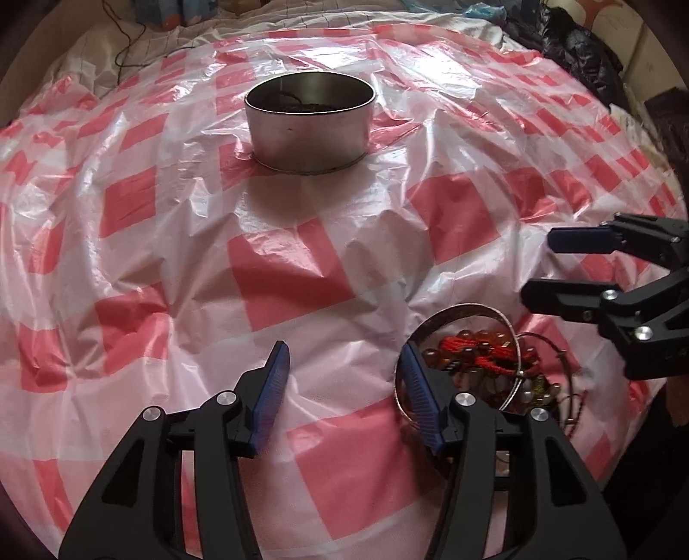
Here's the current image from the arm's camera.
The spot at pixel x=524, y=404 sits 10 cm from the camera.
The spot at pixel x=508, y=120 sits 23 cm from the camera.
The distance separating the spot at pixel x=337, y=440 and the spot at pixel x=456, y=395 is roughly 5 cm.
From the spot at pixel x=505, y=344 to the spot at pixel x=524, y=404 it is 3 cm.
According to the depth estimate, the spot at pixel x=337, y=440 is 10 cm from the camera.
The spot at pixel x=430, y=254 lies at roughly 15 cm from the camera.
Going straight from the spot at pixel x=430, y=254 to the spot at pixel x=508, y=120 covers 24 cm.
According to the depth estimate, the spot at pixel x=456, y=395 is 8 cm from the camera.
